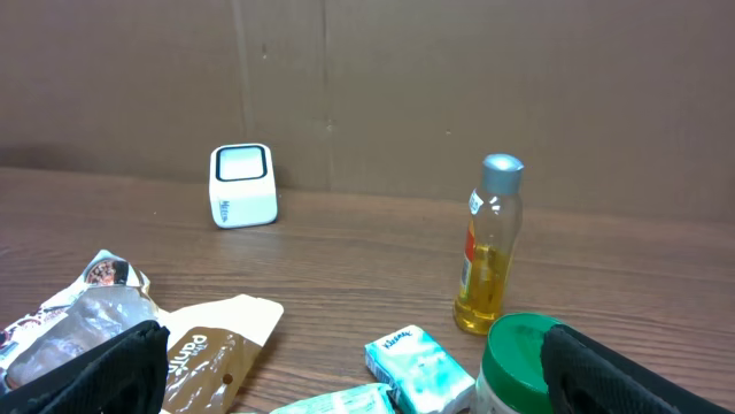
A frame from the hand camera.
Between the point at (581, 352) and the point at (188, 398), the more distant from the lens is the point at (188, 398).
From the viewpoint of this photo, the point at (386, 328) is 356 mm away.
Seen from the camera, of the point at (645, 372) and the point at (108, 38) the further one is the point at (108, 38).
For the point at (610, 63) versus the point at (509, 370), closer to the camera is the point at (509, 370).
